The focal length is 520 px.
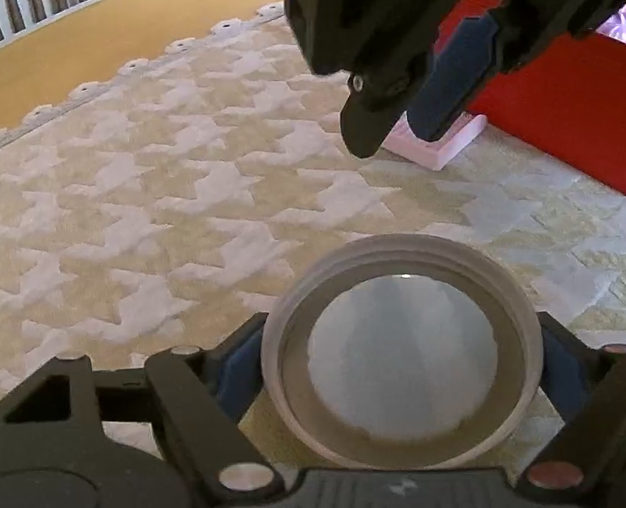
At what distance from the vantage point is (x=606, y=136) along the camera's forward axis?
18.0 cm

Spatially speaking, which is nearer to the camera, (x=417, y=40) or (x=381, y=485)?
(x=381, y=485)

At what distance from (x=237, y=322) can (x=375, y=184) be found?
8.1 centimetres

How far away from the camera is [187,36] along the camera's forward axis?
33.2 centimetres

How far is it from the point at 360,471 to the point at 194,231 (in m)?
0.161

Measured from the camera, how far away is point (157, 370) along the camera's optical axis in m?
0.097

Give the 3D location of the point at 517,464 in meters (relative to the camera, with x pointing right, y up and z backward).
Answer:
(0.054, -0.060, -0.130)

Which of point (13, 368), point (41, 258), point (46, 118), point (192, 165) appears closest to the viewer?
point (13, 368)

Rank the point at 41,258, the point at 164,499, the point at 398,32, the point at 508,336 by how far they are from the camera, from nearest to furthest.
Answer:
the point at 164,499, the point at 398,32, the point at 508,336, the point at 41,258

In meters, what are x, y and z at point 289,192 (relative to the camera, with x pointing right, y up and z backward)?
(-0.010, 0.025, -0.218)

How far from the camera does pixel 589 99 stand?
0.177 m

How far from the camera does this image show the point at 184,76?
29.6cm

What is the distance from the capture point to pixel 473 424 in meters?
0.119

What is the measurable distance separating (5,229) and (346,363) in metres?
0.195

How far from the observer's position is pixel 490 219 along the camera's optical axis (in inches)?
7.57

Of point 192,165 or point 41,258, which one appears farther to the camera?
point 192,165

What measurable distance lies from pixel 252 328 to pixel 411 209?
94 mm

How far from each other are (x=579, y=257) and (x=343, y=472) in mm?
146

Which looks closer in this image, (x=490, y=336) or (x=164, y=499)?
(x=164, y=499)

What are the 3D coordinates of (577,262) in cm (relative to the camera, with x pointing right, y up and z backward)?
(9.4, -0.5, -17.3)

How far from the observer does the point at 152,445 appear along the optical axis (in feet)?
0.492

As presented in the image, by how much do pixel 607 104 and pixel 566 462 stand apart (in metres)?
0.160

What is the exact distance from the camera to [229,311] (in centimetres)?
18.4
